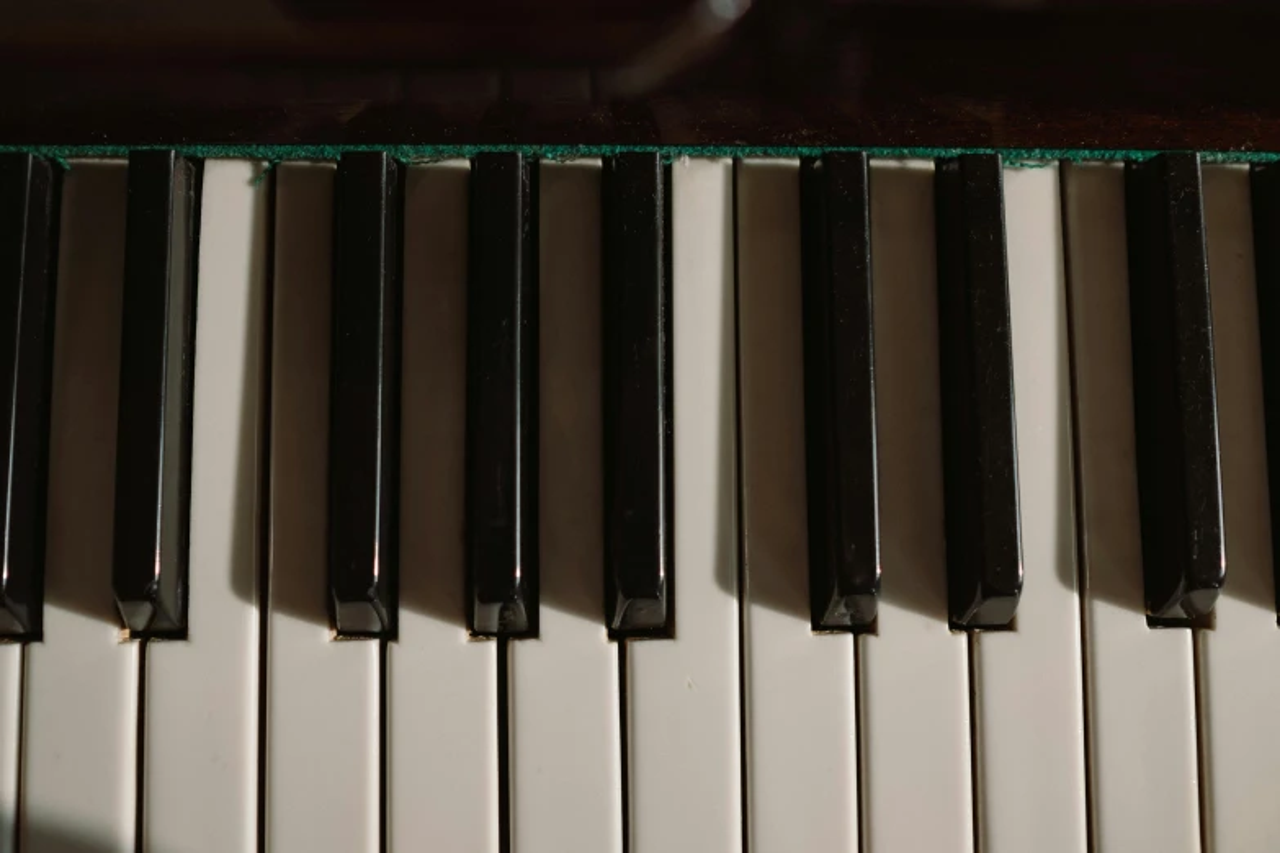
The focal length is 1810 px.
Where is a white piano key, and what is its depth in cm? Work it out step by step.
Pixel: (79, 549)
Opposite edges: (74, 844), (93, 162)
Apparent span = √((93 - 74)² + (844 - 162)²) = 682 px
True span ≈ 13.2 cm
Depth = focal length · true span / apparent span = 1810 · 13.2 / 682 = 35.0 cm
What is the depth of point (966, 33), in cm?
36.2
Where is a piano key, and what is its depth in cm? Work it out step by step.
Pixel: (777, 548)
Opposite edges: (757, 160), (806, 847)
Apparent span = √((806 - 757)² + (847 - 160)²) = 689 px
True span ≈ 13.5 cm
Depth = focal length · true span / apparent span = 1810 · 13.5 / 689 = 35.5 cm
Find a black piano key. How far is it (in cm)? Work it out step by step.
Pixel: (157, 393)
Opposite edges: (147, 634), (164, 151)
Apparent span = √((164 - 147)² + (634 - 151)²) = 483 px
True span ≈ 9.4 cm
Depth = focal length · true span / apparent span = 1810 · 9.4 / 483 = 35.2 cm
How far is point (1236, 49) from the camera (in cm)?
36.5
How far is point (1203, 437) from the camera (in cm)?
35.3
